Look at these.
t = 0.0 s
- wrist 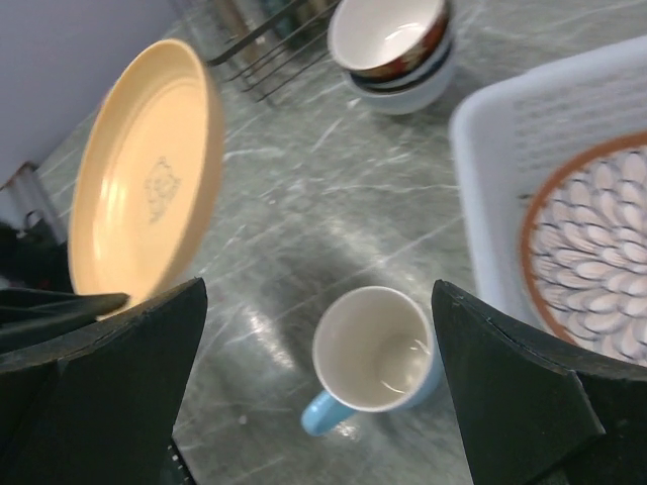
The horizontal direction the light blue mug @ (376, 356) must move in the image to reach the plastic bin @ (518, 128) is right.
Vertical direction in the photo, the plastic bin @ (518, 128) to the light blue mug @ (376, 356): down.
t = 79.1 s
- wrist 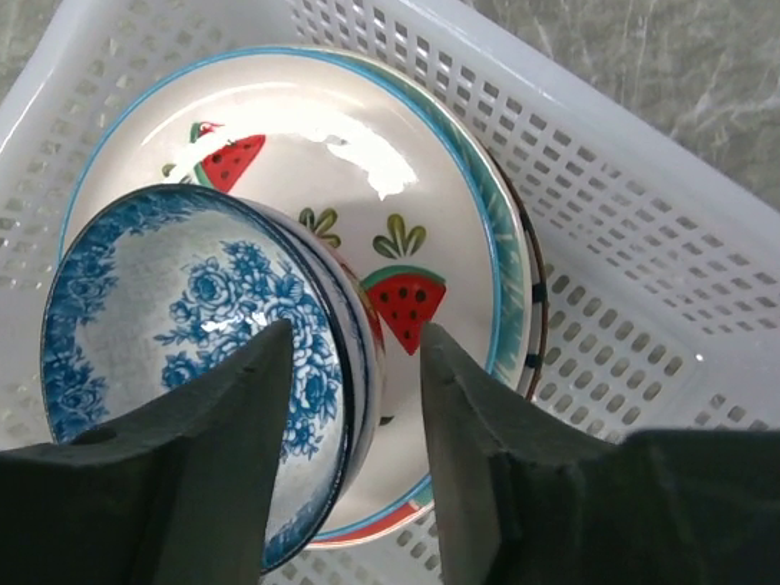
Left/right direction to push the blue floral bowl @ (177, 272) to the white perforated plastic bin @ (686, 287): right.
